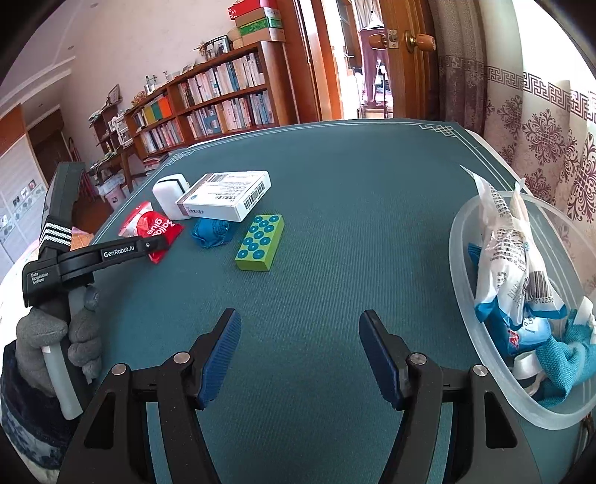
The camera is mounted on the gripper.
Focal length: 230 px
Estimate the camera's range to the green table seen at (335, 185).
I'd estimate 27.0 centimetres.

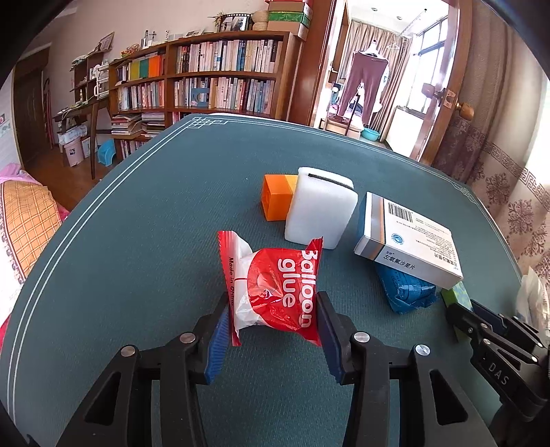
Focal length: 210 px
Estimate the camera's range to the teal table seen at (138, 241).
I'd estimate 16.1 centimetres.

